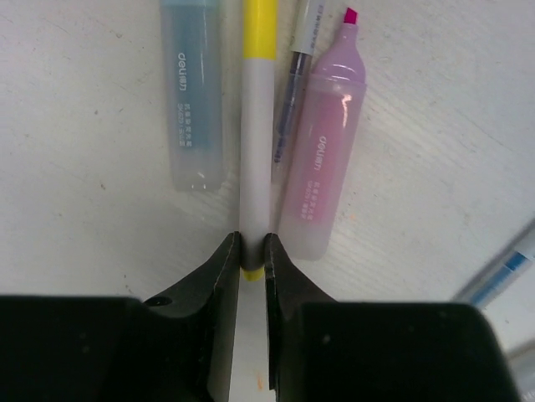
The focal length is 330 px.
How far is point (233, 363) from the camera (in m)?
0.184
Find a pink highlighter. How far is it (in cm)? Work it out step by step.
Position in the image: (337, 83)
Opposite edges: (298, 127), (353, 140)
Apparent size = √((353 - 298)² + (140 - 127)²) = 57 px
Real size ≈ 2.4 cm
Distance from the camera = focal length · real size / apparent size = 330 · 2.4 / 57 = 13.9 cm
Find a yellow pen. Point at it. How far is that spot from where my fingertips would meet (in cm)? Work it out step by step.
Where the fingertips would meet: pixel (253, 242), depth ≈ 14.9 cm
Yellow pen: pixel (259, 177), depth ≈ 13.8 cm
Forward = object depth - fingertip depth = 13.8 - 14.9 = -1.1 cm
Right of the fingertips ≈ 0.3 cm
Down from the fingertips ≈ -2.8 cm
Total distance = √(forward² + right² + down²) = √((-1.1)² + 0.3² + (-2.8)²) = 3.0 cm
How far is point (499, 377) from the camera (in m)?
0.030
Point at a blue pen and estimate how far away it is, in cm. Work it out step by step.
Position in the image: (517, 259)
Opposite edges: (493, 260), (514, 281)
Apparent size = √((514 - 493)² + (281 - 260)²) = 30 px
Real size ≈ 1.4 cm
Distance from the camera = focal length · real size / apparent size = 330 · 1.4 / 30 = 15.4 cm
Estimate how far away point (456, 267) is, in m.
0.160
